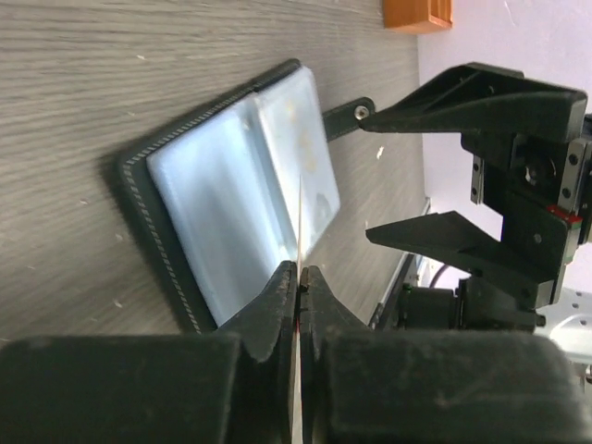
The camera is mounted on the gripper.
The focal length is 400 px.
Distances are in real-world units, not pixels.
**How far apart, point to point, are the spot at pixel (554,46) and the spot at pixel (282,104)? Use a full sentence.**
The spot at pixel (554,46) and the spot at pixel (282,104) are 582 mm apart.

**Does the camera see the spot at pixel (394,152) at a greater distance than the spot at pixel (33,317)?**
Yes.

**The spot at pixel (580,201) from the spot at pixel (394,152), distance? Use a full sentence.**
The distance from the spot at pixel (580,201) to the spot at pixel (394,152) is 287 mm.

